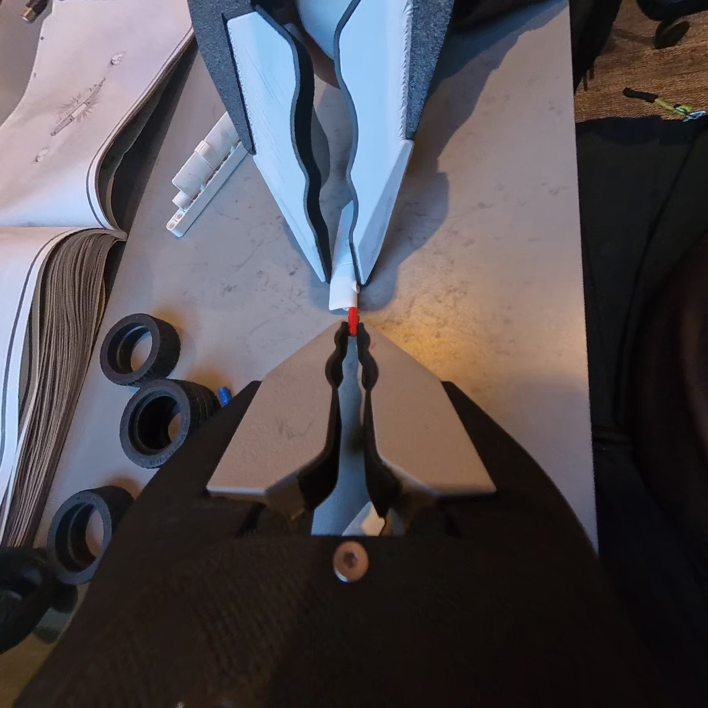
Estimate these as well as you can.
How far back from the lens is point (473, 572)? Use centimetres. 4.8 cm.
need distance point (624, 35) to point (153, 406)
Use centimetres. 149.4 cm.
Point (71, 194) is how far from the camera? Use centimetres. 19.5 cm.
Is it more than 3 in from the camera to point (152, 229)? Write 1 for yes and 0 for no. 1
